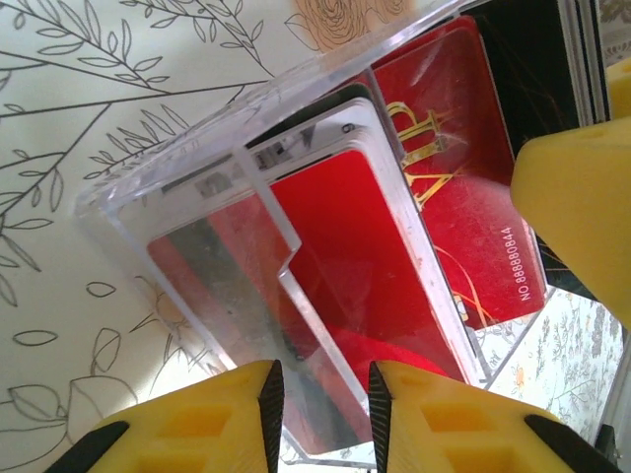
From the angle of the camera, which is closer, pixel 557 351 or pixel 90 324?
pixel 90 324

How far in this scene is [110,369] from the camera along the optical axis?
0.092 meters

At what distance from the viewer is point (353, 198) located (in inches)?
3.23

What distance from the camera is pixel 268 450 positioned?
7.6 cm

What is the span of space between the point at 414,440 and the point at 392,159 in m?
0.053

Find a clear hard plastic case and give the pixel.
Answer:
(186, 177)

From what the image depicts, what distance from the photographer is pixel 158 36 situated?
10.0cm

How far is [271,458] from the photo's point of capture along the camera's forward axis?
8.1 cm

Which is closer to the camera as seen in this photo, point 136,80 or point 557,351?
point 136,80

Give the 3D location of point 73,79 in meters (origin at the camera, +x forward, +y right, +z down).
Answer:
(0.087, -0.056, -0.036)

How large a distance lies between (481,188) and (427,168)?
1.7 cm

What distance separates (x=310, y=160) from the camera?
79mm

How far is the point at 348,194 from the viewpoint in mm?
82

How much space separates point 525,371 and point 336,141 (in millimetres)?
277

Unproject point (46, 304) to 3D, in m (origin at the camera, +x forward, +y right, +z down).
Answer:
(0.083, -0.059, 0.015)

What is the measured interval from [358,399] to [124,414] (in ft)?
0.203

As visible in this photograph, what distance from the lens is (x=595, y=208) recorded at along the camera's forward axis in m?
0.067

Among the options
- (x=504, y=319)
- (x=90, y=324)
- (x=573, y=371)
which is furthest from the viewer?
(x=573, y=371)
